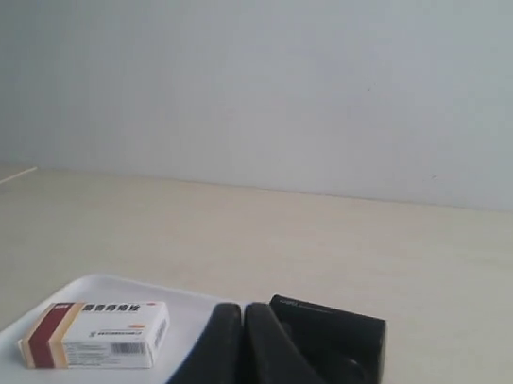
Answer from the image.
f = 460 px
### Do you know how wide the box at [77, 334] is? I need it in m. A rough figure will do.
0.06 metres

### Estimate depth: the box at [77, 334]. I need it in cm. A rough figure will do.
43 centimetres

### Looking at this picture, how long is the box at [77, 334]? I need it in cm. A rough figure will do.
13 centimetres

